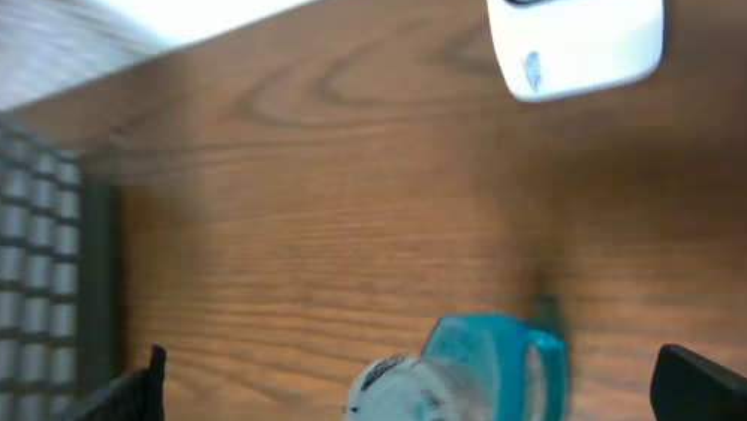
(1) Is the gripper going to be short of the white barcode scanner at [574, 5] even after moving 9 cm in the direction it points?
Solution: Yes.
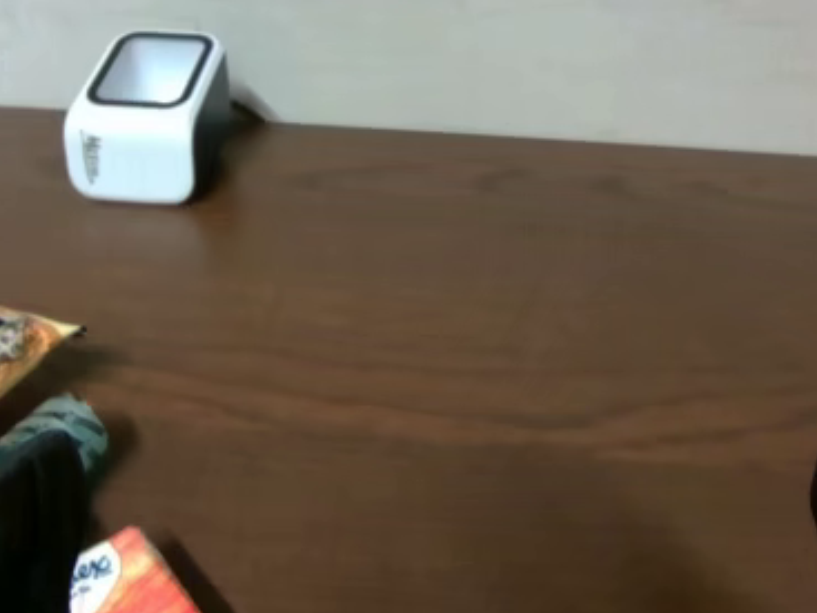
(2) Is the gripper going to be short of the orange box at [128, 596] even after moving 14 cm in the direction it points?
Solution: No.
